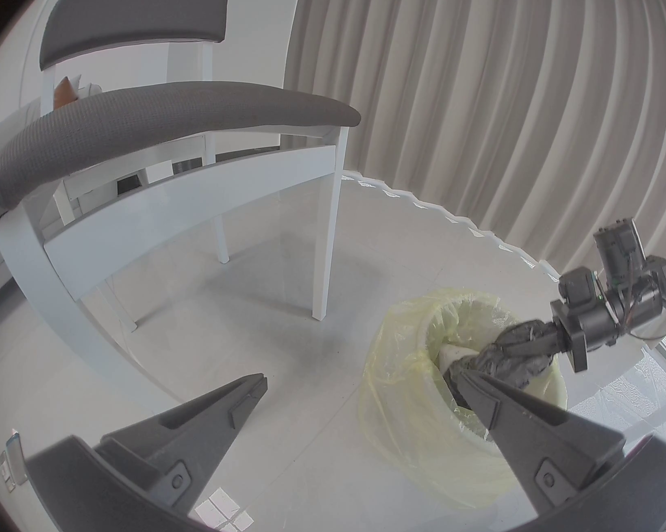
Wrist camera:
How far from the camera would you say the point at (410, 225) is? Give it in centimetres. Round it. 102 centimetres
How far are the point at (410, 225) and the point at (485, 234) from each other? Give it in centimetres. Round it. 52 centimetres
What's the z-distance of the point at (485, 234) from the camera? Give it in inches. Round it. 42 inches
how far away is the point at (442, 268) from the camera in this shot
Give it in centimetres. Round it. 76 centimetres
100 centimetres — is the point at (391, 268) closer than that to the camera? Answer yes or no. yes
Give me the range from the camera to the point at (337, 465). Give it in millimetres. 284 millimetres
